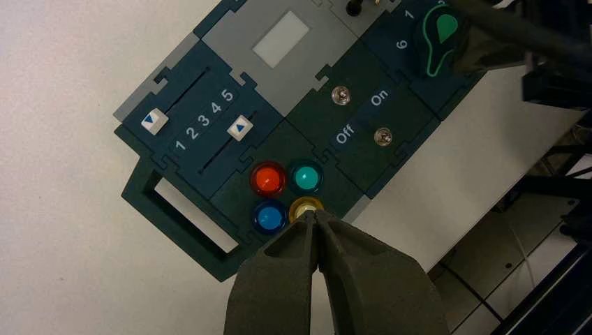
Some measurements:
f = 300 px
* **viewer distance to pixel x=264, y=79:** 0.268 metres
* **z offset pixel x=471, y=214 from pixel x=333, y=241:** 0.278 metres
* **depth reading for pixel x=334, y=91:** 0.273 metres
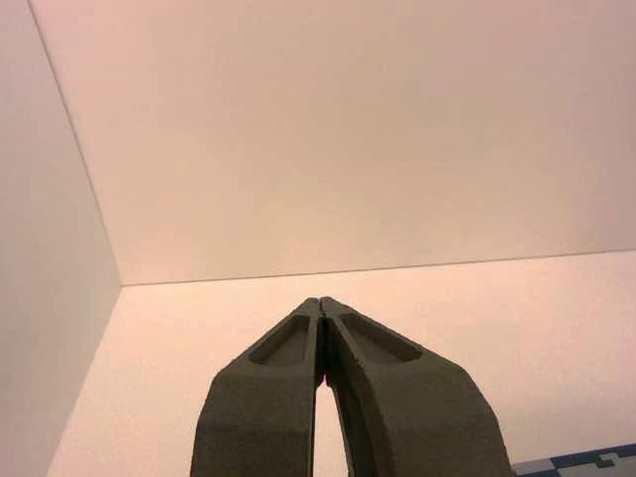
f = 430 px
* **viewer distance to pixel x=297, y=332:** 0.108 metres
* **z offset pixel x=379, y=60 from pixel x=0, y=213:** 0.140 metres
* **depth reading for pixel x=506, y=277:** 0.724 metres
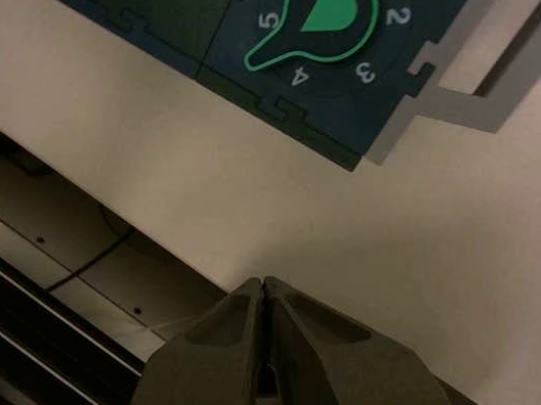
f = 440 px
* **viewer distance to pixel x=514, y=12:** 0.264 metres
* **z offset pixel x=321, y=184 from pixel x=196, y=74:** 0.090 metres
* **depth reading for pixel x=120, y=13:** 0.237 metres
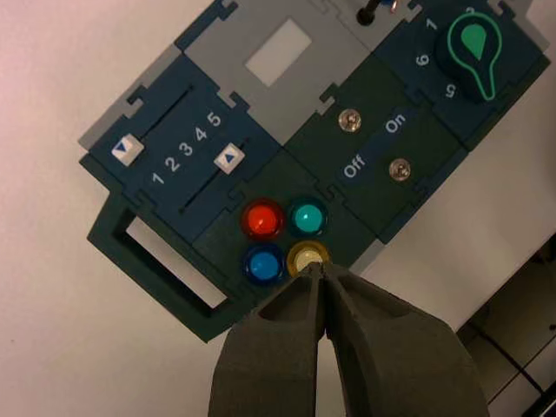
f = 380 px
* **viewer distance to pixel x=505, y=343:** 0.491 metres
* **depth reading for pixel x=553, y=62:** 0.375 metres
